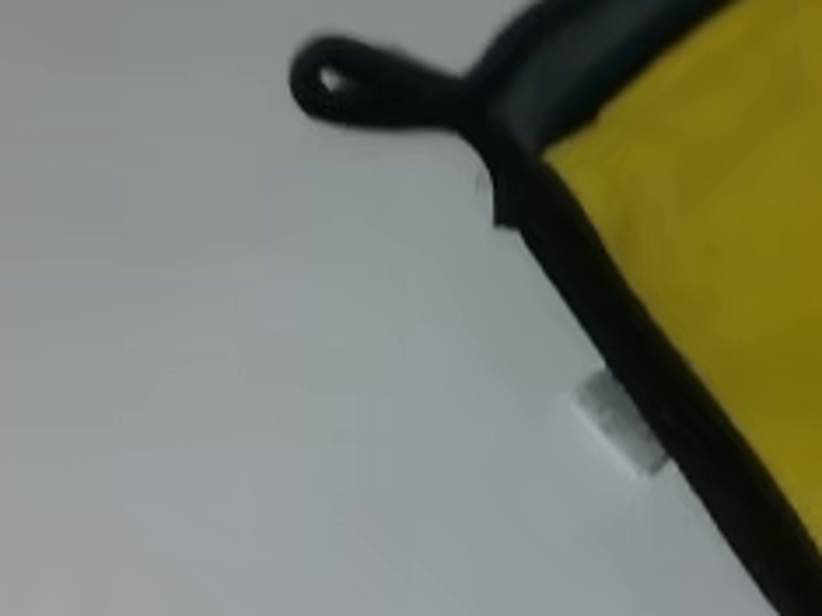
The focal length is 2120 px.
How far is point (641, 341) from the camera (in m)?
0.434
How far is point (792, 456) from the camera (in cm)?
41.2
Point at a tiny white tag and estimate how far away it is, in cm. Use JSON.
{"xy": [613, 421], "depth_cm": 45.2}
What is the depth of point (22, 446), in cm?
47.0
